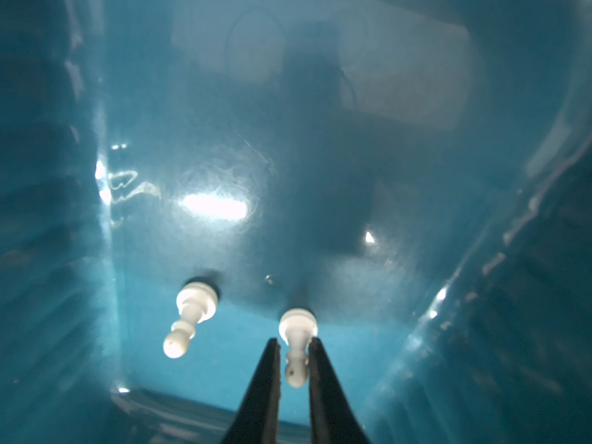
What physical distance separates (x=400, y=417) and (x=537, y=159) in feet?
0.361

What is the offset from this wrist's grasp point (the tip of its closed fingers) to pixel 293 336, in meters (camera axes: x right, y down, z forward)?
(0.001, -0.004, 0.003)

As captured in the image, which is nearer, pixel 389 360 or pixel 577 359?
pixel 577 359

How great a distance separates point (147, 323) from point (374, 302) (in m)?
0.101

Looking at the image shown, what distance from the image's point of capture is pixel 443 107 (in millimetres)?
68

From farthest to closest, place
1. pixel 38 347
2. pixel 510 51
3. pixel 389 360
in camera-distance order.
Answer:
pixel 389 360 → pixel 38 347 → pixel 510 51

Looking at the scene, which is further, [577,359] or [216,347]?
[216,347]

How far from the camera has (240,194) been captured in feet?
0.272

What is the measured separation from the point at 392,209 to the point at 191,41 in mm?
75

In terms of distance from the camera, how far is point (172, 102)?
71mm

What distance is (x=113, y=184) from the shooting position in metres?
0.083

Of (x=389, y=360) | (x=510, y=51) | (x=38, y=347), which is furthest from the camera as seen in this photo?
(x=389, y=360)

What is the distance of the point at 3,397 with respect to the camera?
0.080 metres

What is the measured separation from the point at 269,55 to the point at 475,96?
57 millimetres

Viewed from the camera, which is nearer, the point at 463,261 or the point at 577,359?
the point at 577,359

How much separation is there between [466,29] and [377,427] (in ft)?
0.506

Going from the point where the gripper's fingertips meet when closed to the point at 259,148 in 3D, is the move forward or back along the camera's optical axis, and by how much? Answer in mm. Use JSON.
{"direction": "back", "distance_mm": 21}

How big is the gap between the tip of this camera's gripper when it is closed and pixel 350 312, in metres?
0.029

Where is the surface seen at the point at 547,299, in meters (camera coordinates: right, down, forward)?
(0.070, 0.020, 0.071)

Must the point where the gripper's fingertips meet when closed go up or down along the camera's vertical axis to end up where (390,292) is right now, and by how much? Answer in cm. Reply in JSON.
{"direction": "up", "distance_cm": 2.1}

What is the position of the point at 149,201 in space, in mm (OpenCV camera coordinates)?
(-51, -7, 86)

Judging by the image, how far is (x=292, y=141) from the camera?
2.93 inches

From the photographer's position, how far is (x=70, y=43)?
6.1 cm

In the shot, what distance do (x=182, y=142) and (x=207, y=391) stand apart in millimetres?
124

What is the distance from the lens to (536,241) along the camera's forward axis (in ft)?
0.247

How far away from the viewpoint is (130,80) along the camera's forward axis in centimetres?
6.8

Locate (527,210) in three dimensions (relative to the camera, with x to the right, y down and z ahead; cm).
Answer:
(7.1, -0.3, 7.7)
